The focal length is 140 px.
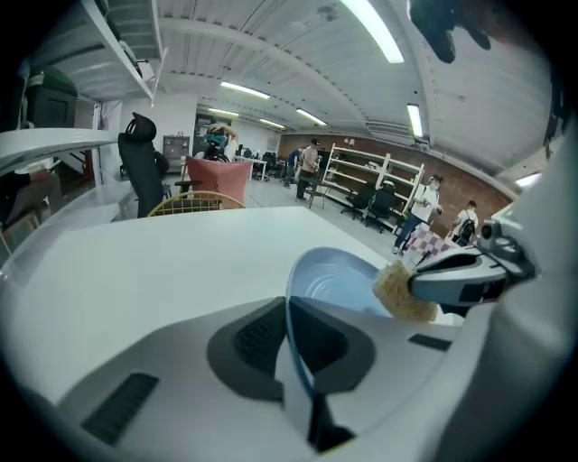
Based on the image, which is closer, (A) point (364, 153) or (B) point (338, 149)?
(A) point (364, 153)

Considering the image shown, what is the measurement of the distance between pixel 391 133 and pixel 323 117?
7.449ft

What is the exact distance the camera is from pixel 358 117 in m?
2.789

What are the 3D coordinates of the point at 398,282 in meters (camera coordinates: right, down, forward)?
(0.119, 0.055, 0.118)

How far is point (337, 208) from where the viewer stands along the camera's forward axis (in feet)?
12.845

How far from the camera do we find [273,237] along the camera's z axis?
315mm

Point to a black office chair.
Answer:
(143, 167)

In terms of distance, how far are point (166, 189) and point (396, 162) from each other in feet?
16.546

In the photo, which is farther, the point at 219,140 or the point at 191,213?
the point at 219,140

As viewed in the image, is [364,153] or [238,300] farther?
[364,153]

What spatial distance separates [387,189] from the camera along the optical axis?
3.072 m

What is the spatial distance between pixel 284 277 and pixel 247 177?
52.14 inches

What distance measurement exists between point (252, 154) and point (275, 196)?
108.79 inches

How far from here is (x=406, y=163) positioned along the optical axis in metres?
2.827

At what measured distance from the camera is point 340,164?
4416 millimetres

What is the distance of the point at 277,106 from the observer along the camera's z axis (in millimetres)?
3675

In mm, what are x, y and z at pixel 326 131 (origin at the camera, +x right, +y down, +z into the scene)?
(1514, -3950, 4531)

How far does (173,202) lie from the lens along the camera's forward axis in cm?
47.3
